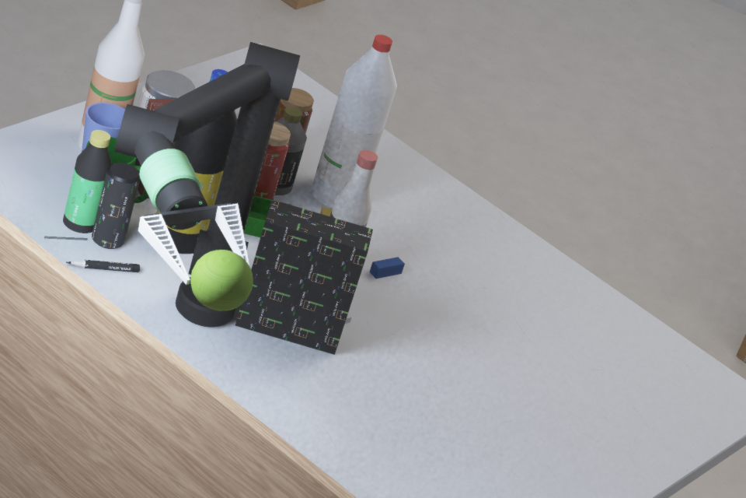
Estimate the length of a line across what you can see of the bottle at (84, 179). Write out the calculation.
Actual span ≈ 5.0 cm
Edge pixels: (72, 176), (103, 185)
Span in pixels = √((103 - 72)² + (185 - 176)²) = 32 px
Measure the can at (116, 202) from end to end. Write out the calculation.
Actual span ≈ 14.0 cm
Edge pixels: (105, 247), (126, 163)
Span in pixels = √((126 - 105)² + (247 - 163)²) = 87 px
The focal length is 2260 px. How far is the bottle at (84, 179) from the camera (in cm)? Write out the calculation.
Distance from the camera = focal length · actual span / span in pixels = 2260 · 5.0 / 32 = 353.1 cm
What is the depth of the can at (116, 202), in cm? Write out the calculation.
Distance from the camera = focal length · actual span / span in pixels = 2260 · 14.0 / 87 = 363.7 cm
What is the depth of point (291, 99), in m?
3.799
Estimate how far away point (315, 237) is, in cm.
336.5
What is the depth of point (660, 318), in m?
5.094
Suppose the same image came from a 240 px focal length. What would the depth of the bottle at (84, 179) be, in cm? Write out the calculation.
Distance from the camera = focal length · actual span / span in pixels = 240 · 5.0 / 32 = 37.5 cm
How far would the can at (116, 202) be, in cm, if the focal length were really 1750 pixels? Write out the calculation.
Distance from the camera = focal length · actual span / span in pixels = 1750 · 14.0 / 87 = 281.6 cm
